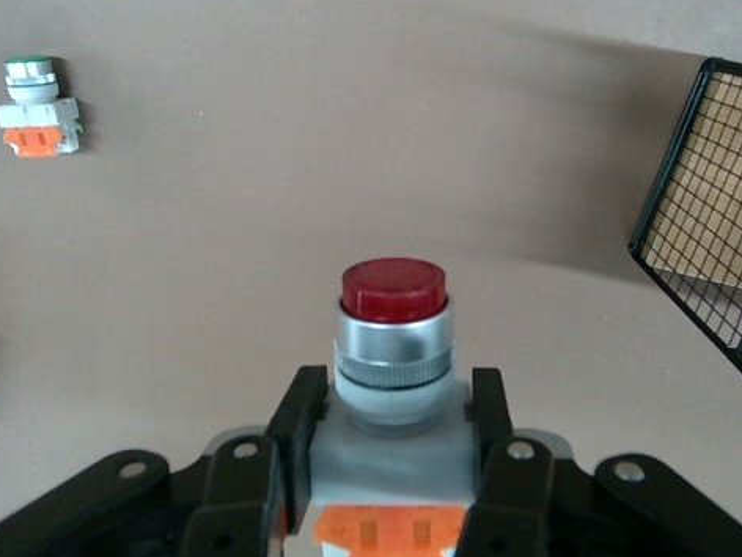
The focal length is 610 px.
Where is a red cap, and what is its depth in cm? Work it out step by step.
Pixel: (393, 291)
Endpoints: (343, 291), (445, 291)
Size in the image = 445 − 343 = 102 px
Actual size ≈ 2.3 cm
Depth = focal length × actual size ÷ size in the image = 610 × 2.3 ÷ 102 = 13.8 cm
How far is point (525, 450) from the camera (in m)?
0.116
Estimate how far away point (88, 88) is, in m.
0.412
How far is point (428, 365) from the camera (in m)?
0.132
